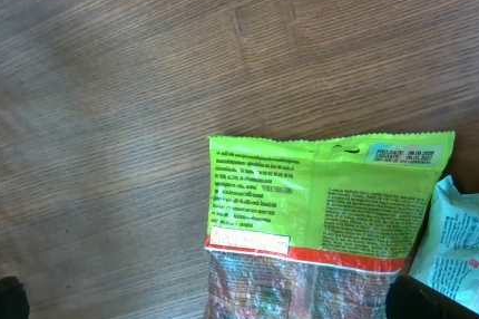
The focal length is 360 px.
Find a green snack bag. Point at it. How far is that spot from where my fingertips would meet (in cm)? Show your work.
Where the fingertips would meet: at (206, 296), depth ≈ 9.5 cm
Green snack bag: at (318, 206), depth ≈ 22.0 cm
Ahead = object depth − fingertip depth = 22.0 − 9.5 = 12.5 cm
Right of the fingertips ≈ 6.7 cm
Down from the fingertips ≈ -1.0 cm
Distance = √(ahead² + right² + down²) = √(12.5² + 6.7² + (-1.0)²) = 14.2 cm
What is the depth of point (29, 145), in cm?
27.3
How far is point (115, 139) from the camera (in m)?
0.26
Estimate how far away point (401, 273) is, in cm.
22.5
